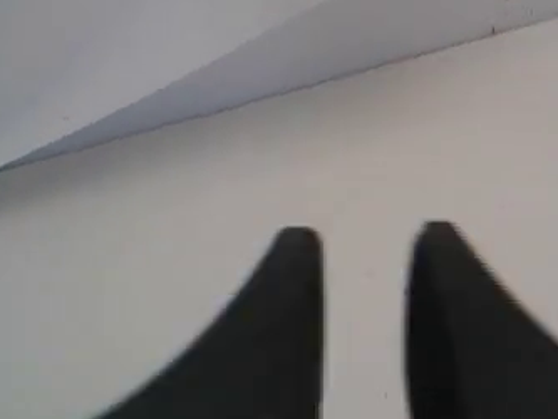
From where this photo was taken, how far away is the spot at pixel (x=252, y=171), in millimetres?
575 mm
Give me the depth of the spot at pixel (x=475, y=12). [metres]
0.597 m
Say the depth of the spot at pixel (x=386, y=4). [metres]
0.581 m
